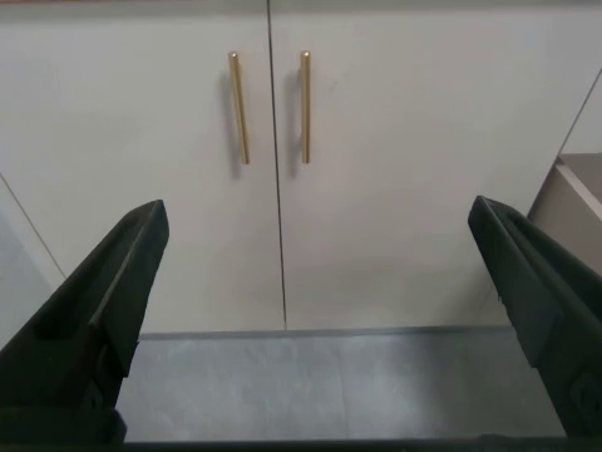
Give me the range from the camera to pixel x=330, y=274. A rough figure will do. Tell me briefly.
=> The distance between the lens and pixel x=330, y=274 is 73 cm.
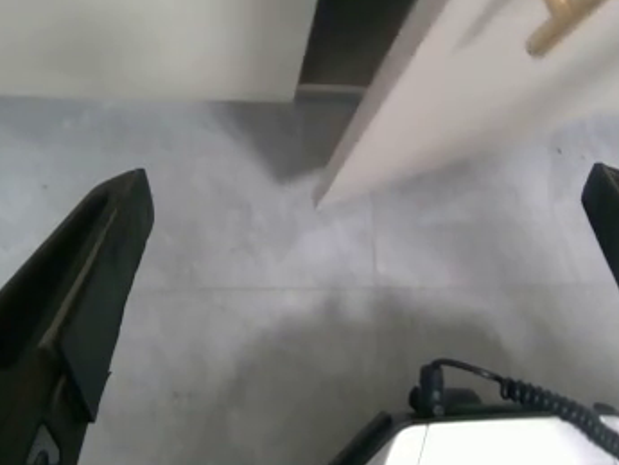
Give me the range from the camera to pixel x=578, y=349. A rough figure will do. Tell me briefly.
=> The distance between the lens and pixel x=578, y=349 is 82 cm.
